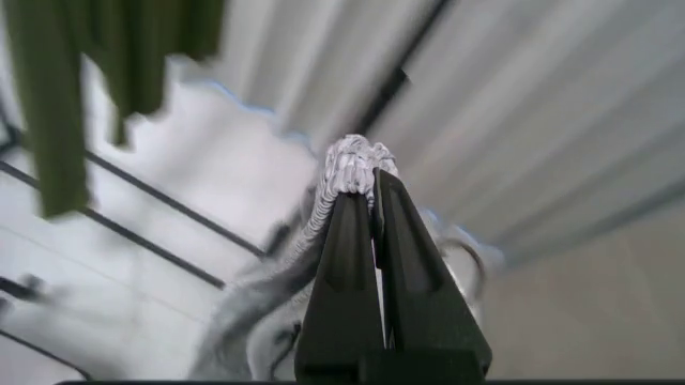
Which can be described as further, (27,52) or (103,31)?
(103,31)

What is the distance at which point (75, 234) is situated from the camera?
840 mm

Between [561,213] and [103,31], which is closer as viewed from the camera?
[103,31]

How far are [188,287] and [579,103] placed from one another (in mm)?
1200

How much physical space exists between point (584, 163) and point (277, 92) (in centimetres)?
107.6

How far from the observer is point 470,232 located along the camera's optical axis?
1.506 m

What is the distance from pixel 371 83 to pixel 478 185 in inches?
22.01

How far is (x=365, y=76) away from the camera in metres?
1.105

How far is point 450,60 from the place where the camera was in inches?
41.20

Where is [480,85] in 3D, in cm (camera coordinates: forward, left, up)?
(107.6, -43.4, 33.2)

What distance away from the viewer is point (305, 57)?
1.138 m

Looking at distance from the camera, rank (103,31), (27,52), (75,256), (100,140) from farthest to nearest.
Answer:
(100,140), (75,256), (103,31), (27,52)

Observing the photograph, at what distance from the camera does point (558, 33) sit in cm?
92.1

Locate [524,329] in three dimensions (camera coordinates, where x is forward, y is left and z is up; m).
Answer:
(1.137, -0.609, -0.455)

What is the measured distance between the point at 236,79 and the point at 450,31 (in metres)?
0.769

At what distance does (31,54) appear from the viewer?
35.2 cm

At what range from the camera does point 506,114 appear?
42.65 inches

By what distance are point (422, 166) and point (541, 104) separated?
446 mm

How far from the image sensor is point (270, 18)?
3.548ft

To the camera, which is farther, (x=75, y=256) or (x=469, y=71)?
(x=469, y=71)

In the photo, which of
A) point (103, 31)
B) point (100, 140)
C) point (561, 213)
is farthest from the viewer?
point (561, 213)

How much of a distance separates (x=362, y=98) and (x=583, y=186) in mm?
819

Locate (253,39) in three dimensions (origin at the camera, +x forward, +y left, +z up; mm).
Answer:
(1173, 293, 517)
